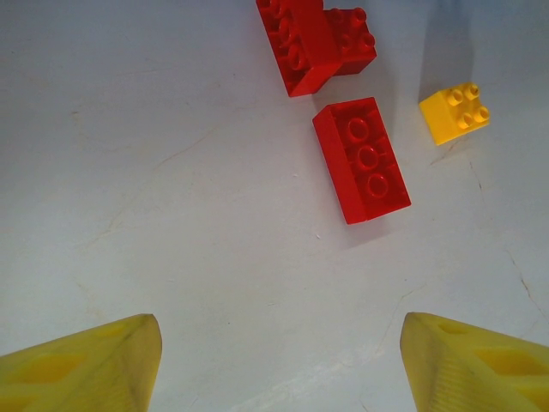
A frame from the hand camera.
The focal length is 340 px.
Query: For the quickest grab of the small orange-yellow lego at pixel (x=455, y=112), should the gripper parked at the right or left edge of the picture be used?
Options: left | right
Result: right
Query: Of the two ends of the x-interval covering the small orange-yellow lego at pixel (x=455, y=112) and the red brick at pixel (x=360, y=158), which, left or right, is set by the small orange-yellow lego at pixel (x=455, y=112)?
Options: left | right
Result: right
